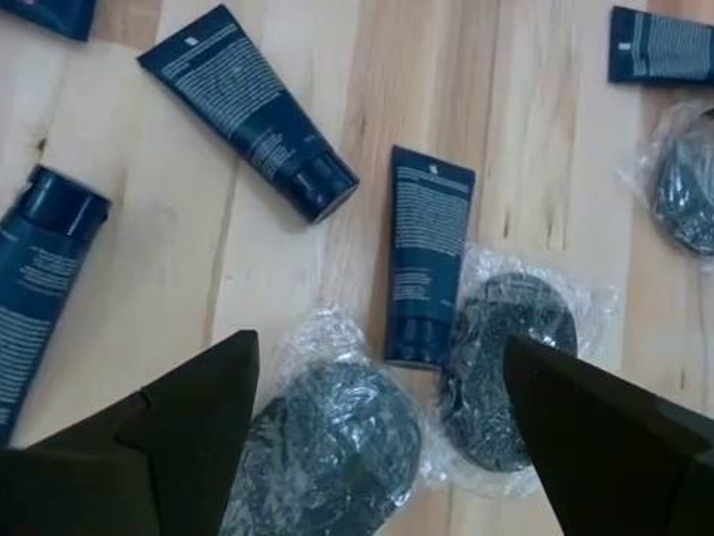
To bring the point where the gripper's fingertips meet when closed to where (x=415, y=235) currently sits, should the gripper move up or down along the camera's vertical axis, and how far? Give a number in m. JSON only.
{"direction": "up", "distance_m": 0.033}

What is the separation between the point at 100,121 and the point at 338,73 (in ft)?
0.355

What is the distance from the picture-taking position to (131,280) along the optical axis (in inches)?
7.62

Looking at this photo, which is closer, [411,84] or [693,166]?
[411,84]

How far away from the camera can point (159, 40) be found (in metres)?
0.205

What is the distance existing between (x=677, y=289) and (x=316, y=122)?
229 millimetres

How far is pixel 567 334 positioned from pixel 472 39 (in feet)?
0.530

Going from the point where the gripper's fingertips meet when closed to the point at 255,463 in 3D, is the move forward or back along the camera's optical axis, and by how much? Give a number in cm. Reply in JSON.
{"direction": "forward", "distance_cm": 8.4}

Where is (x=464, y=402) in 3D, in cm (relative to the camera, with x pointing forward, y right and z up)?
(22.8, 5.0, -6.3)

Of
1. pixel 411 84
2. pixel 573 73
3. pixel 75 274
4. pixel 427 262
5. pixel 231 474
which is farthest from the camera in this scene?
pixel 573 73

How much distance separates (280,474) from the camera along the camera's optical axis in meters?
0.195

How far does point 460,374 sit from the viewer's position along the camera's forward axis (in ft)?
0.749

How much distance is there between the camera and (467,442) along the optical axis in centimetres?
22.8

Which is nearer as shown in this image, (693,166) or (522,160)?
(522,160)

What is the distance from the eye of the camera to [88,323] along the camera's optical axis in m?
0.187

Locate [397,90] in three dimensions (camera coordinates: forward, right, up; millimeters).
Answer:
(240, 20, 88)

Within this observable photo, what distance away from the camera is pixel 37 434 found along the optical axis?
7.01 inches

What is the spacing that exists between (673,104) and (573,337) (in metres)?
0.161

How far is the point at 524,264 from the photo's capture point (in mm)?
254

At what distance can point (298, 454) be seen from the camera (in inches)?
7.79

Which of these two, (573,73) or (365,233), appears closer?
(365,233)

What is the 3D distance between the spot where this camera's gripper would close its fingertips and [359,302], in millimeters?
115

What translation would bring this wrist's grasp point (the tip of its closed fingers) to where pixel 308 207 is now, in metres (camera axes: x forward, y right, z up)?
(0.087, -0.026, 0.044)

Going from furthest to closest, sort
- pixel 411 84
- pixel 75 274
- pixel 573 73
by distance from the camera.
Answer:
pixel 573 73 → pixel 411 84 → pixel 75 274

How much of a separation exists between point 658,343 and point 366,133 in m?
0.203

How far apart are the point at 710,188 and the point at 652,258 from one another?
55mm

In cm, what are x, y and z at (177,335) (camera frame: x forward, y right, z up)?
(19.8, -7.5, -2.8)
